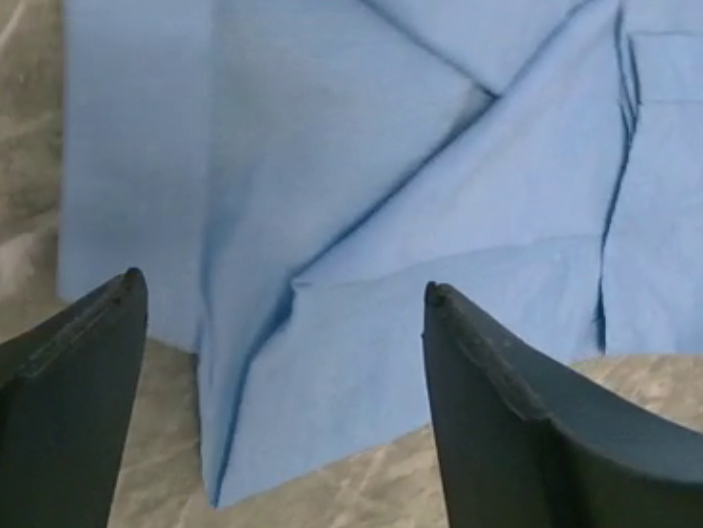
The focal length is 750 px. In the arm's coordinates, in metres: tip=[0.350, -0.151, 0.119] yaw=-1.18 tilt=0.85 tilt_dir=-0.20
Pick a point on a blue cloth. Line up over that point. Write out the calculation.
Blue cloth: at (547, 27)
Where the gripper would land: (119, 204)
Error right in the picture ≈ 0.169 m
Error up in the picture ≈ 0.058 m
Picture right, in the arm's axes = (cos(yaw), sin(yaw)) = (cos(-1.18), sin(-1.18)) = (0.381, -0.925)
Picture up, in the arm's axes = (-sin(yaw), cos(yaw)) = (0.925, 0.381)
Move = error right * picture right + error up * picture up = 0.169 * (0.381, -0.925) + 0.058 * (0.925, 0.381) = (0.118, -0.134) m
Goal = tip + move = (0.350, -0.151) + (0.118, -0.134) = (0.468, -0.285) m
Length of the move = sqrt(0.118^2 + (-0.134)^2) = 0.179 m
Already lined up (within 0.02 m)? 0.179 >= 0.02, so no
